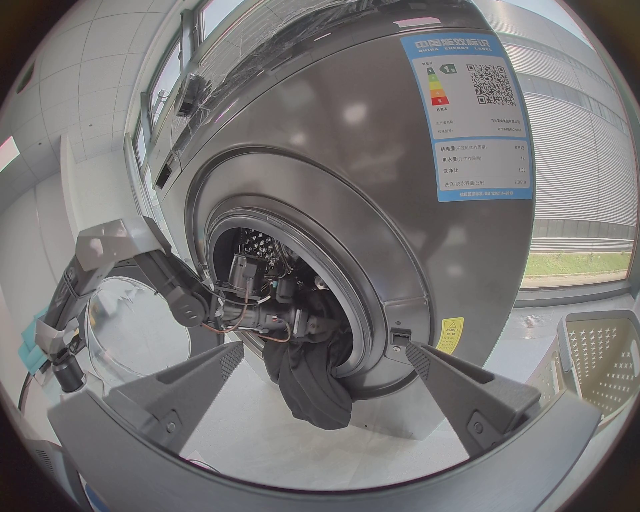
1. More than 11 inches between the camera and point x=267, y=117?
no
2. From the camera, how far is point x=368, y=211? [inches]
Roughly 4.7 inches.
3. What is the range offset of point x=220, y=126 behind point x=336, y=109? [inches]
About 1.8 inches further away.
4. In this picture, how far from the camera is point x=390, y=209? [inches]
About 4.3 inches from the camera.
